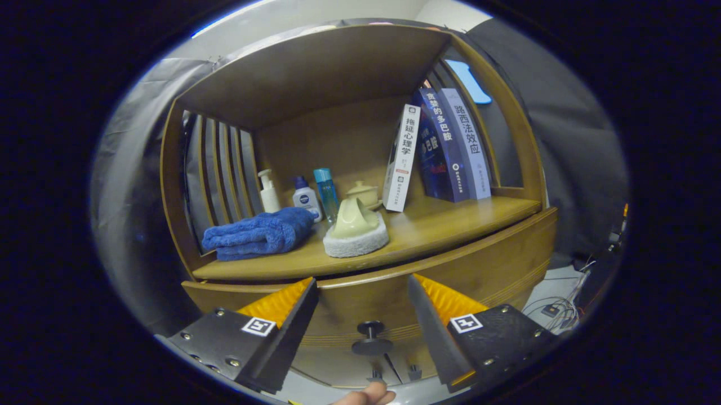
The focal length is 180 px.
how far away is the folded blue towel at 256,233 from the camera in this shot
Use cm. Number only.
22.1
What is the Euclidean distance between the white pump bottle at 268,191 and the spot at pixel 366,134 (cm)? Number only.
32.5
From where this photo was taken, how far away is the countertop at 450,222 (cm)? Number only.
21.8
Distance from camera: which is greater, the cream lidded pot at 364,192 or the spot at pixel 405,294?
cream lidded pot at 364,192
Say how far the folded blue towel at 256,233 is from the countertop at 450,222. Use cm. Number only.
25.9
From this vantage point, how far off is the small white bottle at 305,196 (cm)? Number only.
44.7
